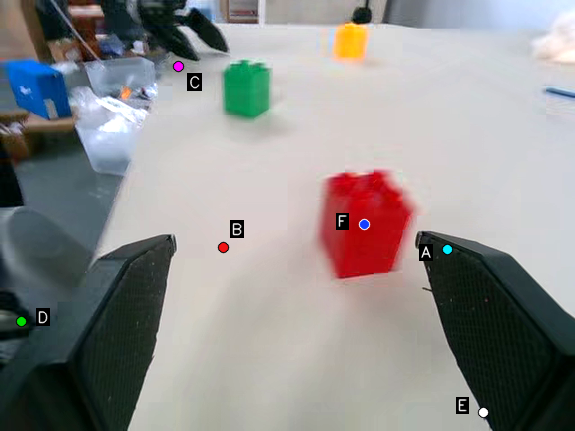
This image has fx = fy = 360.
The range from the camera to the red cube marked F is 14.6 centimetres.
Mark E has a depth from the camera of 7.1 centimetres.
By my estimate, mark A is 8.6 centimetres from the camera.
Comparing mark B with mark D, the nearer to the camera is mark B.
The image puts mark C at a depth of 43.7 centimetres.
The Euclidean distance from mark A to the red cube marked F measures 6.1 centimetres.
